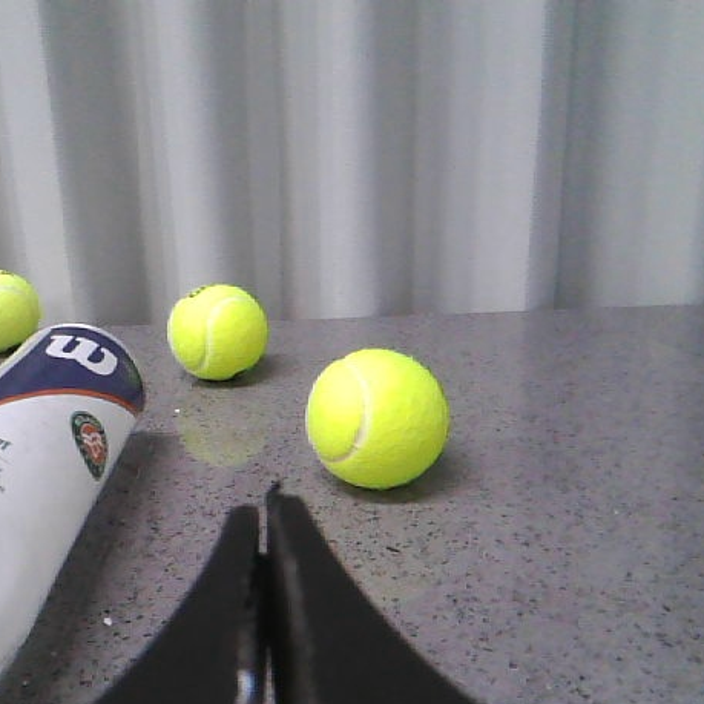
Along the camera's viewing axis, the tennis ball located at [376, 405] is 33.4 centimetres out.
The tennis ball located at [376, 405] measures 6.6 centimetres across.
